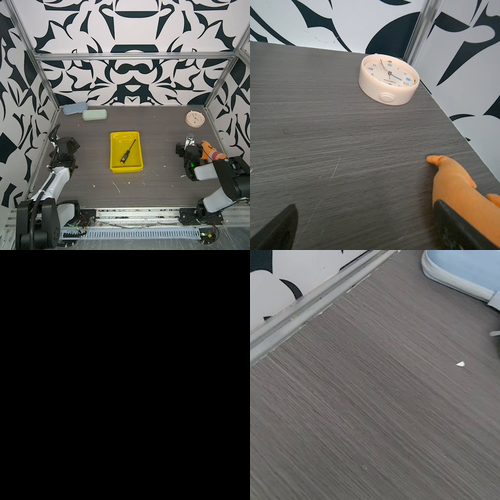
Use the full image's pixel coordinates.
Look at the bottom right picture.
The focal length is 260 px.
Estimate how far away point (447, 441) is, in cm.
25.8
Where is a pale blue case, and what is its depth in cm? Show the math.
Location: (486, 269)
Opposite edges: (476, 298), (497, 250)
Span in the image = √((497 - 476)² + (298 - 250)²) = 52 px
Actual span ≈ 7.4 cm
Depth = focal length · actual span / span in the image = 260 · 7.4 / 52 = 37.0 cm
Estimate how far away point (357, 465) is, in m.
0.231
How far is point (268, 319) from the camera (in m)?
0.347
